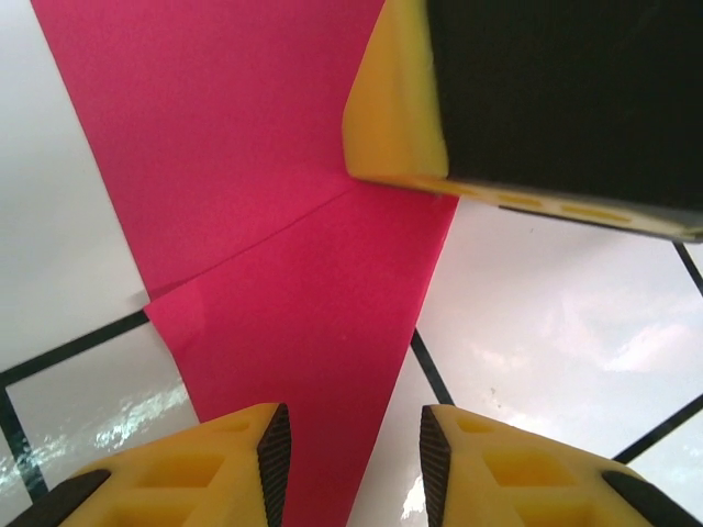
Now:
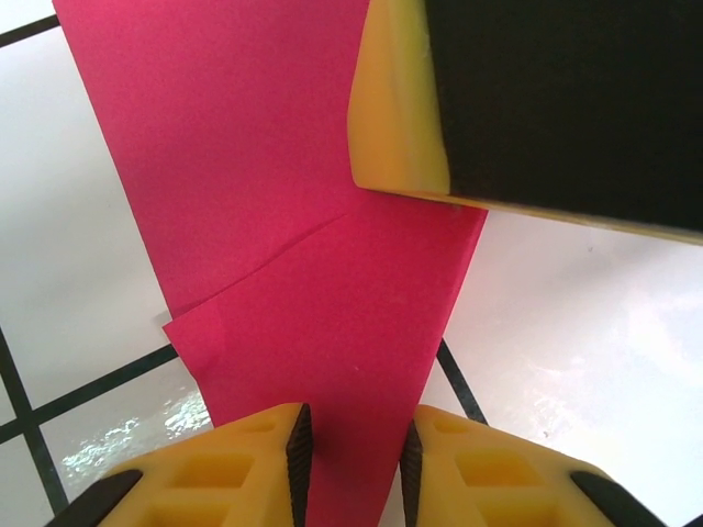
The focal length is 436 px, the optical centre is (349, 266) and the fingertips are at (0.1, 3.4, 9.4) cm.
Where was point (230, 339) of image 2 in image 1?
[211, 319]
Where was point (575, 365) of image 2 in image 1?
[523, 347]
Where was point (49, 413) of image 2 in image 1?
[17, 375]
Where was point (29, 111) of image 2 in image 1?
out of view
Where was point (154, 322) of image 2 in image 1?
[130, 301]
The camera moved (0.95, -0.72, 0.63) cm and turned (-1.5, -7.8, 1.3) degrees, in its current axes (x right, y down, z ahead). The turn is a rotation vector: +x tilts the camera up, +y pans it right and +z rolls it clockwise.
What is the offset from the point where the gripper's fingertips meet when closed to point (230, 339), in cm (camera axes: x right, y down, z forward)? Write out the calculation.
In image 1: (211, 319)
Lens distortion: small
With the camera's turn undone = (211, 319) rotated by (1.5, 7.8, -1.3) degrees = (275, 308)
Disparity in x = 275 - 230 = 45 px
Pixels from centre = 275 - 349 = -74 px
Depth = (focal length * move right - pixels from centre * move ahead) / disparity = (436 * 0.95 - (-74) * 0.63) / 45 = (414.2 - (-46.62)) / 45 = 460.82 / 45 = 10.2 cm
Right of the camera = (x - centre x) * depth / focal length = (230 - 349) * 10.2 / 436 = -2.8 cm
Down from the camera = (y - centre y) * depth / focal length = (339 - 266) * 10.2 / 436 = 1.7 cm
Offset = (right, down, depth) - fingertips = (-2.8, 1.7, 10.2) - (0.1, 3.4, 9.4) = (-2.9, -1.7, 0.8) cm
Is that point where the fingertips would close? maybe
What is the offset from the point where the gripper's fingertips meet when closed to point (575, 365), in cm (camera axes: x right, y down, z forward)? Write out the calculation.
In image 1: (523, 347)
Lens distortion: small
With the camera's turn undone = (523, 347) rotated by (1.5, 7.8, -1.3) degrees = (597, 335)
Disparity in y = 335 - 365 = -30 px
Pixels from centre = 335 - 266 = 69 px
Depth = (focal length * move down - pixels from centre * move ahead) / disparity = (436 * (-0.72) - 69 * 0.63) / (-30) = (-313.92 - 43.47) / (-30) = -357.39 / (-30) = 11.9 cm
Right of the camera = (x - centre x) * depth / focal length = (575 - 349) * 11.9 / 436 = 6.2 cm
Down from the camera = (y - centre y) * depth / focal length = (365 - 266) * 11.9 / 436 = 2.7 cm
Offset = (right, down, depth) - fingertips = (6.2, 2.7, 11.9) - (0.1, 3.4, 9.4) = (6.1, -0.7, 2.5) cm
Is that point where the fingertips would close? no
